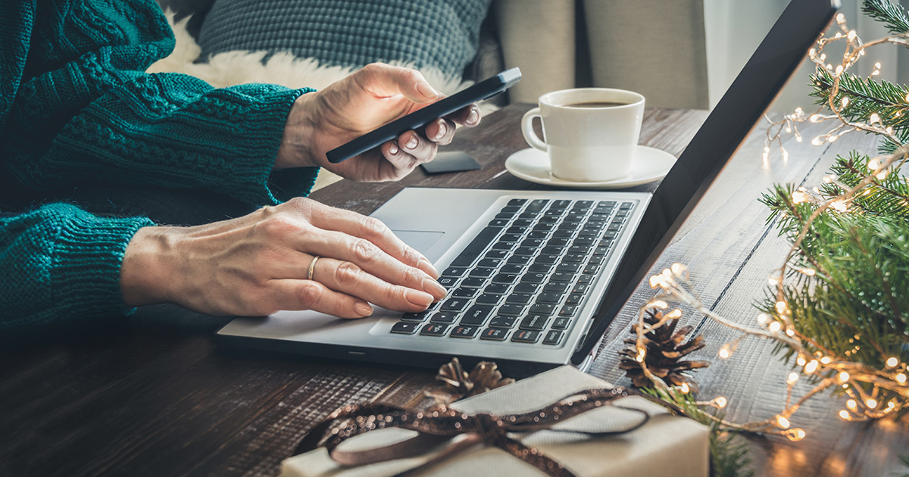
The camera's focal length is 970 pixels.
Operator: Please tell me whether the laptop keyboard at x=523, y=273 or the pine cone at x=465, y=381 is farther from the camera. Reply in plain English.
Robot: Given the laptop keyboard at x=523, y=273 and the pine cone at x=465, y=381, the farther one from the lens is the laptop keyboard.
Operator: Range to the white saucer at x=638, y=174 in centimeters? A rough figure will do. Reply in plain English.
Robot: The white saucer at x=638, y=174 appears at a camera distance of 90 cm.
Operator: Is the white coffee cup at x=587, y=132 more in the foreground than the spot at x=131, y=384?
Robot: no
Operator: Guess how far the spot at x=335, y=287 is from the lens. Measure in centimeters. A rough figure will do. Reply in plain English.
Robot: The range from the camera to the spot at x=335, y=287 is 64 cm.
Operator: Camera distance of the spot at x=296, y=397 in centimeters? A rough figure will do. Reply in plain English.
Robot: In camera coordinates, the spot at x=296, y=397 has a depth of 57 cm.
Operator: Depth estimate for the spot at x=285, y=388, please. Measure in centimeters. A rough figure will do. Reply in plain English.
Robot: Along the camera's viewing axis, the spot at x=285, y=388 is 57 cm out.
